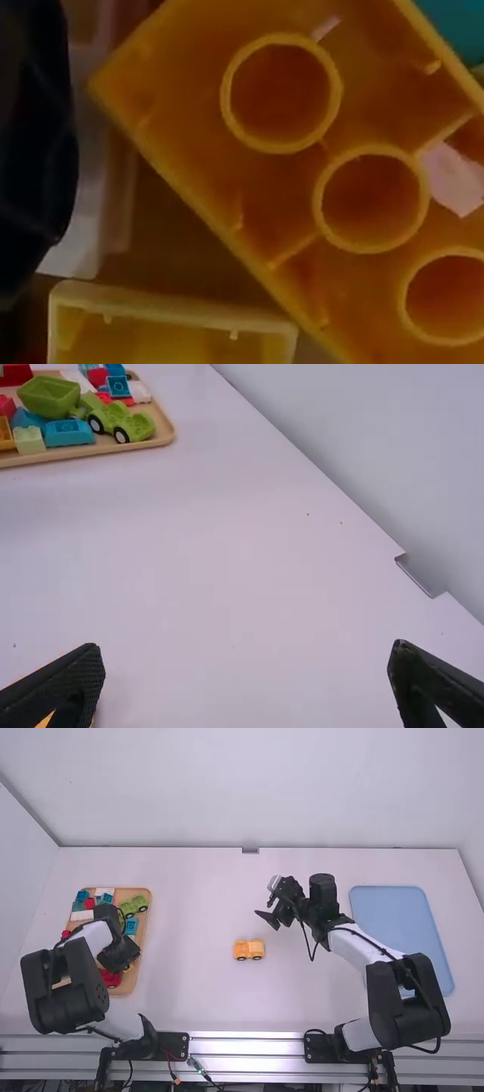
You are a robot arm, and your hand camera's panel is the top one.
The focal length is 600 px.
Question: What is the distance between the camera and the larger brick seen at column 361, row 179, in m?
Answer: About 0.078 metres.

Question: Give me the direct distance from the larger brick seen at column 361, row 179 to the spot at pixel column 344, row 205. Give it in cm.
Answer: About 0.4 centimetres.

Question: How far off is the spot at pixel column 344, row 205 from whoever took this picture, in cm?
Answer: About 7.8 centimetres.

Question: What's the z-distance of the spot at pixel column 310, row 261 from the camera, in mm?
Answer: About 80 millimetres.

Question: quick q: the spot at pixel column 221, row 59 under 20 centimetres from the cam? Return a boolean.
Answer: True

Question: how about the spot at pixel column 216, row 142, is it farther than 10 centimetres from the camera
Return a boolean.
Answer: False

